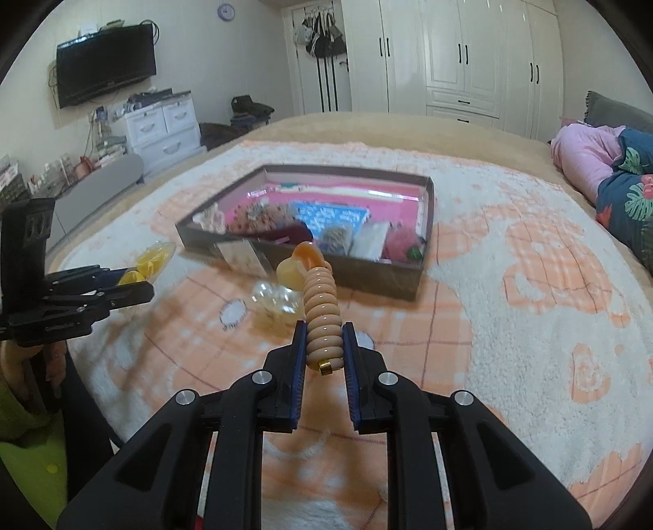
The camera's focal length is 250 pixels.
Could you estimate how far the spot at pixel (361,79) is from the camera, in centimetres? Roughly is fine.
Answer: 206 cm
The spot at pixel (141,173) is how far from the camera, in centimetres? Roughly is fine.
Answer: 107 cm
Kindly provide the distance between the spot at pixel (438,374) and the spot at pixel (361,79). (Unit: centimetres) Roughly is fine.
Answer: 282 cm
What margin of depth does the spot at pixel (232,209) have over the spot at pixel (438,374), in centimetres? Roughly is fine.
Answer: 23 cm
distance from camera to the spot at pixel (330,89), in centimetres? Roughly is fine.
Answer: 266 cm
